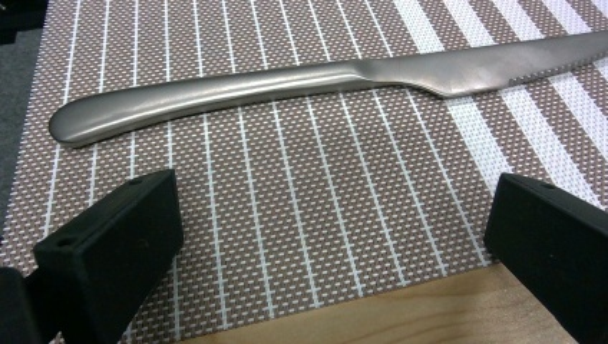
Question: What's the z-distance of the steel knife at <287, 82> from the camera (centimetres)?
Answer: 11.3 centimetres

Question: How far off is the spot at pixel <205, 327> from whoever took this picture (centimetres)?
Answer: 8.4 centimetres

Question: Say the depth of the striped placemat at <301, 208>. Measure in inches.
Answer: 3.9 inches

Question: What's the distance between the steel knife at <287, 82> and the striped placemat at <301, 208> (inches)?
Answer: 1.8 inches

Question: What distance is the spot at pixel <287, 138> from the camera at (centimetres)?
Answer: 11.0 centimetres

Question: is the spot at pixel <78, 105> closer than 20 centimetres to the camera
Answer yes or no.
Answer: yes

